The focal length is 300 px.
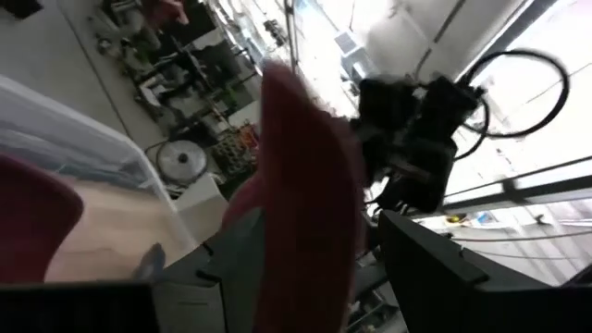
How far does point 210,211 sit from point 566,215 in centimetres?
313.9

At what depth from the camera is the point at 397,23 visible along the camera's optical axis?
3.32 m

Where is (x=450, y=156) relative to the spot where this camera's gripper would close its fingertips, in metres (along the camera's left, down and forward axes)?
(-0.138, -0.032, 0.183)

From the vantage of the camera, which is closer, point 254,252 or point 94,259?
point 254,252

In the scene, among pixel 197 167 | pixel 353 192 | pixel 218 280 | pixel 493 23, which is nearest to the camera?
pixel 218 280

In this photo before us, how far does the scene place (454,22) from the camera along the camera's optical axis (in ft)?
8.73

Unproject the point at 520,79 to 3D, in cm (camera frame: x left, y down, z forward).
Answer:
(-175.8, -71.8, 234.9)

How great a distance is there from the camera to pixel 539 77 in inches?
87.17

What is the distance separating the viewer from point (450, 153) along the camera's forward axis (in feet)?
0.97

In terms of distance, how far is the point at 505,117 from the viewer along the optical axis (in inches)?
103.85

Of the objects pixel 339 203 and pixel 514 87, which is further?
pixel 514 87

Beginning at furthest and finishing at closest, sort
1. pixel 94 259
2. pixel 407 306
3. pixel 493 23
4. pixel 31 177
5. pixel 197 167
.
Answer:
pixel 197 167
pixel 493 23
pixel 94 259
pixel 31 177
pixel 407 306

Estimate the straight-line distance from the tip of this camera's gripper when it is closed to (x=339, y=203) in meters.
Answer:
0.03

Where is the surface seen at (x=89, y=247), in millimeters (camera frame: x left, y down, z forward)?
(231, 86, 326)

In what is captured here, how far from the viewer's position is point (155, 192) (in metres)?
0.34

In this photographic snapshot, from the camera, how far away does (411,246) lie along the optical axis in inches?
3.20

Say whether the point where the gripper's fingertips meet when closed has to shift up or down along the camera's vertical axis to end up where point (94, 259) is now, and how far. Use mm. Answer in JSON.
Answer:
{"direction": "down", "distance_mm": 79}

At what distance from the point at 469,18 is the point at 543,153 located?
1291 mm

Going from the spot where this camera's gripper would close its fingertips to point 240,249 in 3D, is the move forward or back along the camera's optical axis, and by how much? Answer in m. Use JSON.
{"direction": "back", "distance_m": 0.037}

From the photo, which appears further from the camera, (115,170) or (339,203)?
(115,170)

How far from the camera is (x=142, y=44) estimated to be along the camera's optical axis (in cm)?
453.2

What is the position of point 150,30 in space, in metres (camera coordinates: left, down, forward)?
(2.258, -2.123, 4.516)

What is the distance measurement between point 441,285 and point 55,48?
3.94 metres

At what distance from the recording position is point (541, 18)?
1.79 m

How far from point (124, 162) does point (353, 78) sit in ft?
14.01

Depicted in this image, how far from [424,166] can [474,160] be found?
11.119ft

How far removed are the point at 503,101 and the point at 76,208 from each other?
3.11 meters
